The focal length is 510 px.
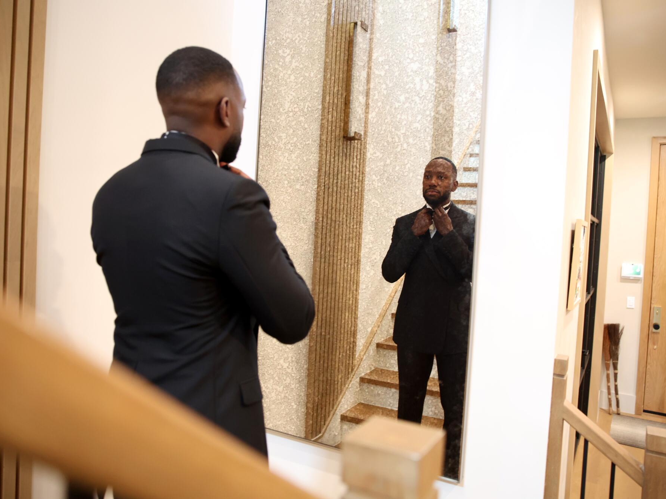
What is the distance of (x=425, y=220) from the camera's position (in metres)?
2.07

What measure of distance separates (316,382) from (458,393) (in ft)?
2.16

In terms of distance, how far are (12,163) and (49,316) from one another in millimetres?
534

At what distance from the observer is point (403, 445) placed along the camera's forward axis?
0.38 metres

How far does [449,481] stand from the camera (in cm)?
201

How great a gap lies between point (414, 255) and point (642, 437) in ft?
13.5

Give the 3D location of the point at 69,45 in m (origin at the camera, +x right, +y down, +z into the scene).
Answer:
(-0.91, -0.71, 1.77)

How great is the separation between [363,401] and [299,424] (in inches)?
14.3

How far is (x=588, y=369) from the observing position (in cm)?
440

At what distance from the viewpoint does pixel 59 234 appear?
178 cm

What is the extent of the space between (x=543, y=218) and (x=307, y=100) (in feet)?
3.89

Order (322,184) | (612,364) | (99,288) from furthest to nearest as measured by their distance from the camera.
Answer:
(612,364) → (322,184) → (99,288)

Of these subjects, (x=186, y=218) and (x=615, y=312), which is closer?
(x=186, y=218)

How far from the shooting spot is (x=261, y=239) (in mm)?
1033

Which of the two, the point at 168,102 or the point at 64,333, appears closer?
the point at 168,102

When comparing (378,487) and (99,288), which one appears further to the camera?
(99,288)

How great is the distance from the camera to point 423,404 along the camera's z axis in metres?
2.07

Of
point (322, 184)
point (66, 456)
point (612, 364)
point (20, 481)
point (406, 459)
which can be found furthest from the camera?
point (612, 364)

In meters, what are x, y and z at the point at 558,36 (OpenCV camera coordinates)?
(0.84, -0.80, 1.91)

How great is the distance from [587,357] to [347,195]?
2.90 m

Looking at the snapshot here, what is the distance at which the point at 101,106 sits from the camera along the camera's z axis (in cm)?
189

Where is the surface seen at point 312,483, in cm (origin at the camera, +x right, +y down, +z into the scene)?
(-9, 105, 228)

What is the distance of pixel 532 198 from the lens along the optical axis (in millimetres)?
1927
